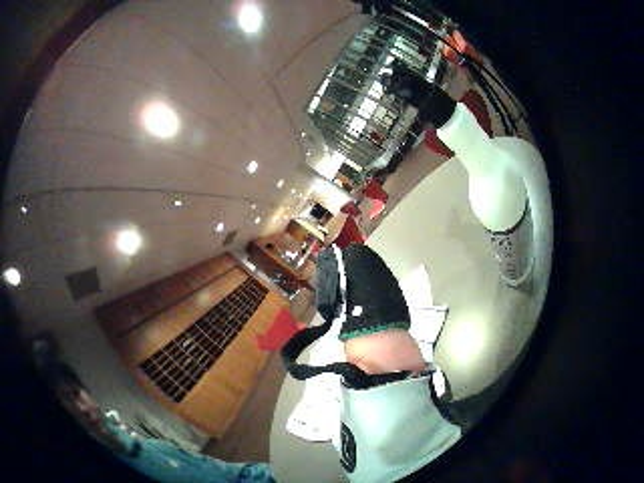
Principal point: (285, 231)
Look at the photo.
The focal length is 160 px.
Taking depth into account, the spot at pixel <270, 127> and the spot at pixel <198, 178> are five feet apart.
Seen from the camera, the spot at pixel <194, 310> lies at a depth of nine feet.
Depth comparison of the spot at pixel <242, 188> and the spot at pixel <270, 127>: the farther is the spot at pixel <242, 188>.
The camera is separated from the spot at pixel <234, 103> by six feet.
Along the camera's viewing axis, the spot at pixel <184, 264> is ten feet out.
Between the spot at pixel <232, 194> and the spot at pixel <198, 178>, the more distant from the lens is the spot at pixel <232, 194>.
